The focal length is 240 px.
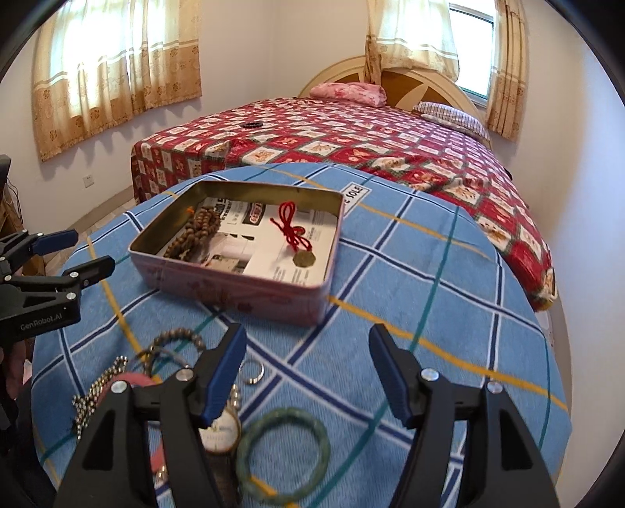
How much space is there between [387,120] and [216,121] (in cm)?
86.4

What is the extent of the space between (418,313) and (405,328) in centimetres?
2.1

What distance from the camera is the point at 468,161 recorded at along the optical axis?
25.48 inches

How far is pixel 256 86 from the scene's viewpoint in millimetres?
2098

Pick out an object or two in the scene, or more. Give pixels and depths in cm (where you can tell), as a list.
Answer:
- pink tin box (234,291): 18.0 cm
- watch (221,429): 11.8 cm
- red patchwork quilt (351,132)
- pearl chain (97,390)
- green bangle (283,453)
- silver ring (251,371)

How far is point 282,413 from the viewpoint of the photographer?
13.4 cm

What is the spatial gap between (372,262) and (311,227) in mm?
86

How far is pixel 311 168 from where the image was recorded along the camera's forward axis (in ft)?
1.291

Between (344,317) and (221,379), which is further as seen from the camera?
(344,317)

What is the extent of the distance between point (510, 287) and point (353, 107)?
162.7 cm

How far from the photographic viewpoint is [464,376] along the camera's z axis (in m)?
0.147

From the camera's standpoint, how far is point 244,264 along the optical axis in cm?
24.0

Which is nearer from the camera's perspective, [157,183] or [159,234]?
[159,234]

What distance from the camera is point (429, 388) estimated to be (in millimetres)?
64

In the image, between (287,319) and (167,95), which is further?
(167,95)

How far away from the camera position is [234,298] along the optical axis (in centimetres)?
18.6

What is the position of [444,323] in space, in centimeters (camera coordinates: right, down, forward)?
(12.6, 5.1, 18.6)

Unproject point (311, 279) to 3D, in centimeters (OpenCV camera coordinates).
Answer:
(0.6, 1.3, 22.5)
